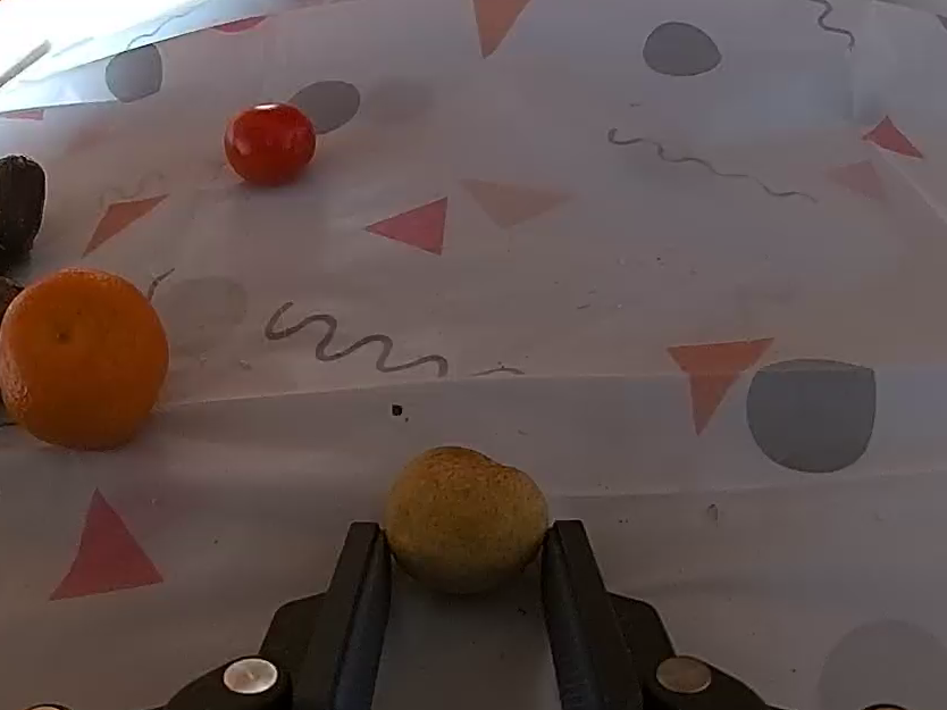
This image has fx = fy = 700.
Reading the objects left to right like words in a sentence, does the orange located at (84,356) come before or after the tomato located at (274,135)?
Before
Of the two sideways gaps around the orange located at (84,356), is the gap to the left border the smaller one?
Yes
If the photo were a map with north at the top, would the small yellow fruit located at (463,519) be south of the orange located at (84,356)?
Yes
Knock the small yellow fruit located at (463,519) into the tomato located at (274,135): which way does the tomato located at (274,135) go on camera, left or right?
Left
